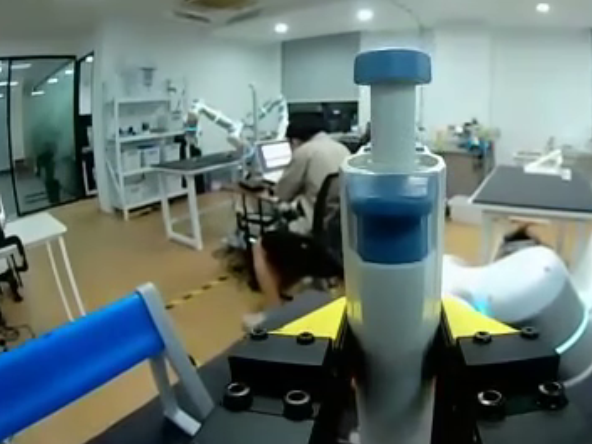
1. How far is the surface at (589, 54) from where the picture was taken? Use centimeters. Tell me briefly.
In this image, the depth of the surface at (589, 54) is roughly 326.0 centimeters.
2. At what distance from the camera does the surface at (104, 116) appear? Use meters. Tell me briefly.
The camera sees the surface at (104, 116) at a depth of 4.294 meters.
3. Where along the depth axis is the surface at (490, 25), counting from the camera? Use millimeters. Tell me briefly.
The camera is separated from the surface at (490, 25) by 3919 millimeters.
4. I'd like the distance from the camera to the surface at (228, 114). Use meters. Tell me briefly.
Seen from the camera, the surface at (228, 114) lies at a depth of 5.656 meters.
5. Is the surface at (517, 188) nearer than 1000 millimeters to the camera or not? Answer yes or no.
No.
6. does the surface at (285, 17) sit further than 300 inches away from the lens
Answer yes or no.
No.
